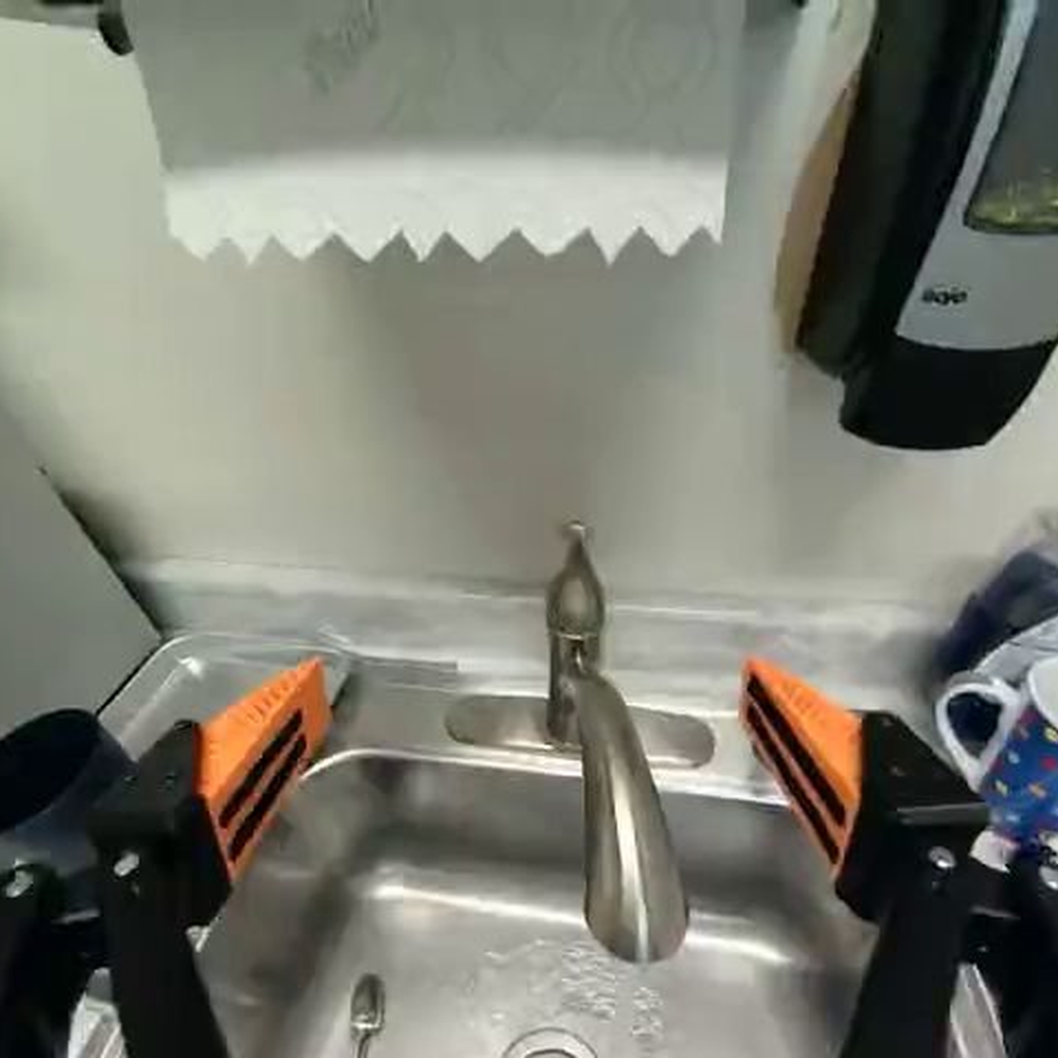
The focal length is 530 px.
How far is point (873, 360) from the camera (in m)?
0.287
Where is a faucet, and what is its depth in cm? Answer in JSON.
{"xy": [633, 904], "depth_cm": 24.0}
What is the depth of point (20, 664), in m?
0.445
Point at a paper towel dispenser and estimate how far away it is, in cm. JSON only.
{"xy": [1017, 120], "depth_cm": 21.3}
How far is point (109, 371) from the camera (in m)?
0.467
